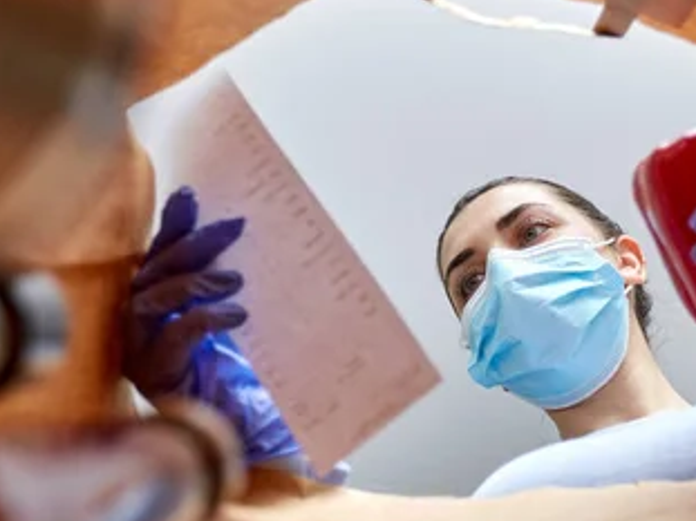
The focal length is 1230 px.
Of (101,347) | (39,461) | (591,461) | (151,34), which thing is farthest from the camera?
(591,461)

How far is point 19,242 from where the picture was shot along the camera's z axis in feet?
1.41

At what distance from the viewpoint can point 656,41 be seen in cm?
146

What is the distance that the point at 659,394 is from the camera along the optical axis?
1.39m

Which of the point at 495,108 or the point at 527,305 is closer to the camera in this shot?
the point at 527,305

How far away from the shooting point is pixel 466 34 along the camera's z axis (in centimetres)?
155

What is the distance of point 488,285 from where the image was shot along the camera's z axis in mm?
1247

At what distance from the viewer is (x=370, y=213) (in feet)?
5.26

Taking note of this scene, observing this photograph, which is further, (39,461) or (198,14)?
(198,14)

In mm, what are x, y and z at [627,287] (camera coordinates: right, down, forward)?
(327, 31, 1416)

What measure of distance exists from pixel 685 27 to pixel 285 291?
0.37 metres

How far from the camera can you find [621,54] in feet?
4.99

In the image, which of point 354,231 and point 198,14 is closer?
point 198,14

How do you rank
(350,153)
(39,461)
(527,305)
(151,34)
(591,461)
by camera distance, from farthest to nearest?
(350,153)
(527,305)
(591,461)
(151,34)
(39,461)

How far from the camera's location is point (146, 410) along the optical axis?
1043mm

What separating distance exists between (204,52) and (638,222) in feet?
2.81

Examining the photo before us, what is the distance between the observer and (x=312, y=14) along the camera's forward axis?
1405mm

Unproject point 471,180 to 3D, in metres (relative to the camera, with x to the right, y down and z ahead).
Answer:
(0.16, -0.11, 1.62)

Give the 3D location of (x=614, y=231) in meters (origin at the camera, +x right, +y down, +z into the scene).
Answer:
(0.33, -0.04, 1.51)

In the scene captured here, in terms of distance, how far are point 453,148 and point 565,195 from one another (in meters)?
0.19

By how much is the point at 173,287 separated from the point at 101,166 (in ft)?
1.56

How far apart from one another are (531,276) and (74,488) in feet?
3.06

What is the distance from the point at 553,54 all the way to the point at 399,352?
0.78 m
